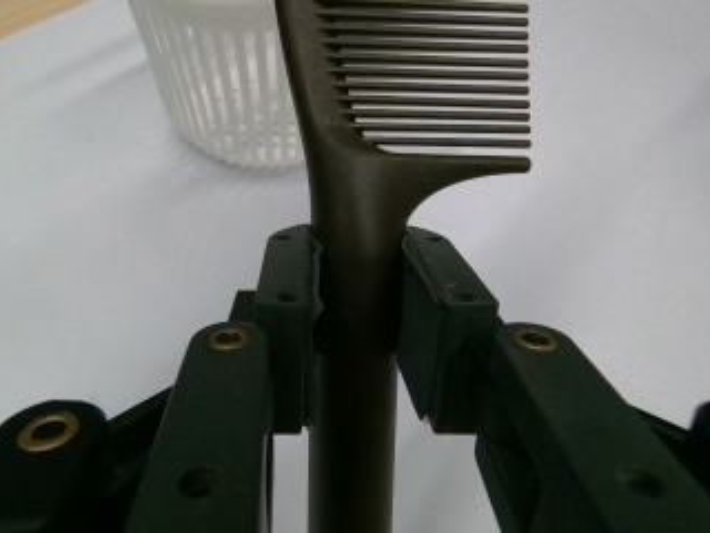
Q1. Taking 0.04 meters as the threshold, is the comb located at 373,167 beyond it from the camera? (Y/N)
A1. Y

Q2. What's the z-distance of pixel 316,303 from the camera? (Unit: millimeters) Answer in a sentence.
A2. The estimated depth of pixel 316,303 from the camera is 88 millimeters.

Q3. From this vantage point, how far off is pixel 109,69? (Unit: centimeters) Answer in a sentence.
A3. In camera coordinates, pixel 109,69 has a depth of 26.9 centimeters.

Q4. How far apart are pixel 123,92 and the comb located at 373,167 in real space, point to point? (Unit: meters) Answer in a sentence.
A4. The actual distance between pixel 123,92 and the comb located at 373,167 is close to 0.225 meters.

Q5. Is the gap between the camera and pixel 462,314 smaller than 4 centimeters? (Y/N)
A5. N

